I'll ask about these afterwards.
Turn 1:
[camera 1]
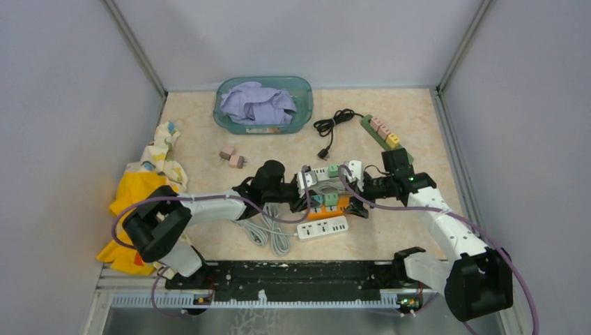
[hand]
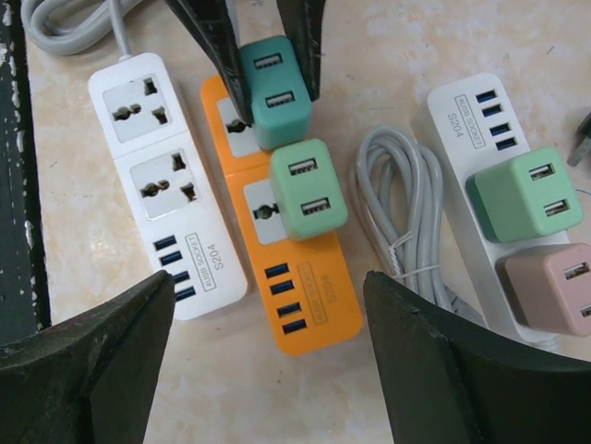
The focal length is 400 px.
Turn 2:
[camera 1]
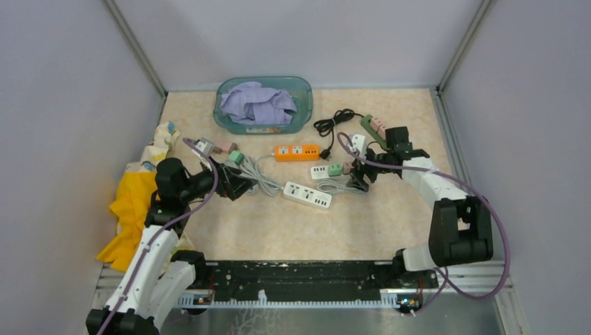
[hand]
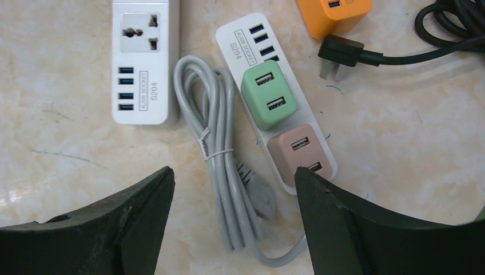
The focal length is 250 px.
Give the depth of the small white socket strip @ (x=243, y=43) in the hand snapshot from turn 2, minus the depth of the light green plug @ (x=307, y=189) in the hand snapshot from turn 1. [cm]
4.3 cm
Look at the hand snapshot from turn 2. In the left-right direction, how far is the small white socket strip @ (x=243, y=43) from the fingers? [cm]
right: 0.5 cm
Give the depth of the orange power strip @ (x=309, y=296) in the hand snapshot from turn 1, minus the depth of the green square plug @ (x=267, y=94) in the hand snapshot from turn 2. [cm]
4.2 cm
